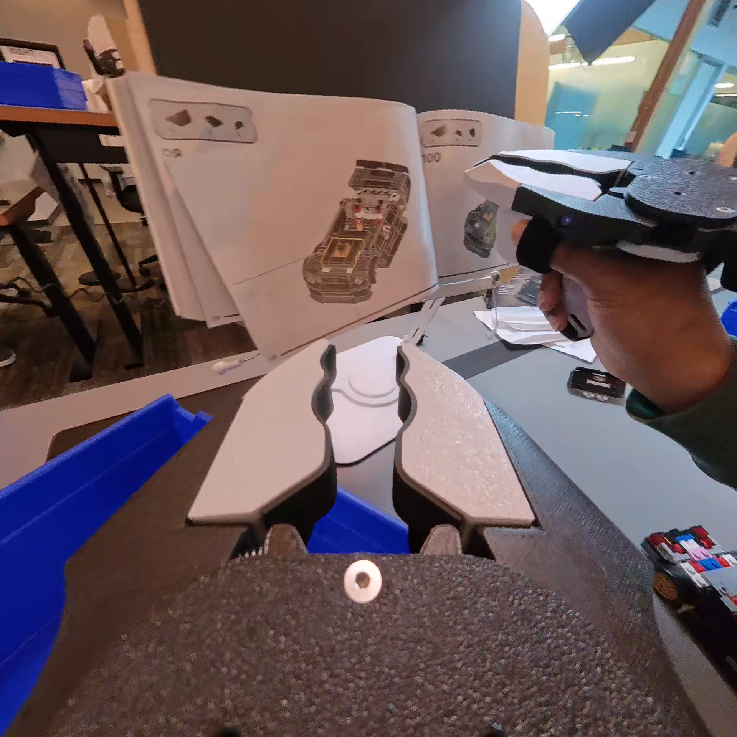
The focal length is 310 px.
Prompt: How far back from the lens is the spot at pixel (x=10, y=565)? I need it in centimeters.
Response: about 17.9 centimeters

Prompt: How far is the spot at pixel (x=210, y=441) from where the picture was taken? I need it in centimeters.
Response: about 7.8 centimeters

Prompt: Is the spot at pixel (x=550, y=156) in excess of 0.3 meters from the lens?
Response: nope

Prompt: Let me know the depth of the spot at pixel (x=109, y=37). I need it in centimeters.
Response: about 107.1 centimeters

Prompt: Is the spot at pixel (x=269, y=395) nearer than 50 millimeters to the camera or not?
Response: nope

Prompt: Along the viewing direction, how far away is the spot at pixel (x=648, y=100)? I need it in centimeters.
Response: about 382.2 centimeters

